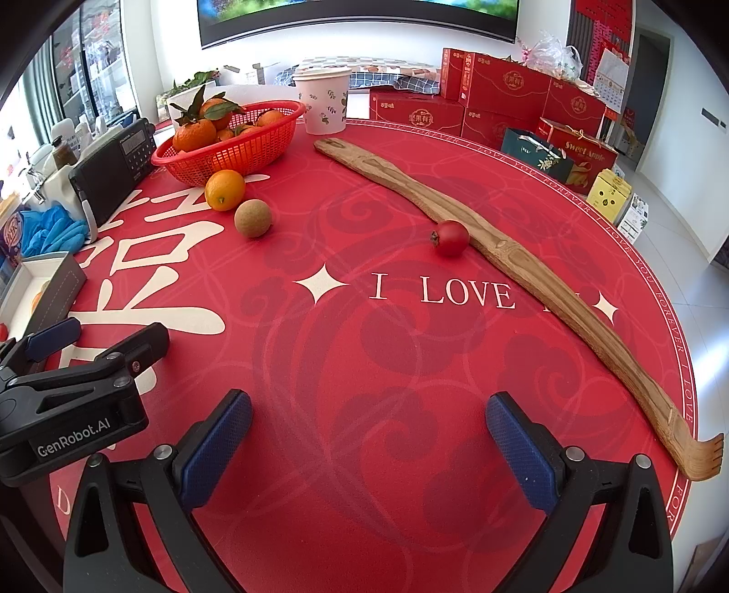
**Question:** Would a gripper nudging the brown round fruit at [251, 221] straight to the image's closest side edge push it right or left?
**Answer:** left

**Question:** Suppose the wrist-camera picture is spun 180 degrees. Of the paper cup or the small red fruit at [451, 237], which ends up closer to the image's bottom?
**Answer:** the paper cup

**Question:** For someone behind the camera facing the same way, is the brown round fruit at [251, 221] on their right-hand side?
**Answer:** no

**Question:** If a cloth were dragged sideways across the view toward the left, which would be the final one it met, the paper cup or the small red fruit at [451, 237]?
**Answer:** the paper cup

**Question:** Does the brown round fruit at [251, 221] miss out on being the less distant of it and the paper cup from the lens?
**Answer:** no

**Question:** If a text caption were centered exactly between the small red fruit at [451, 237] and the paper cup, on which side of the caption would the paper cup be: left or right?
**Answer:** left

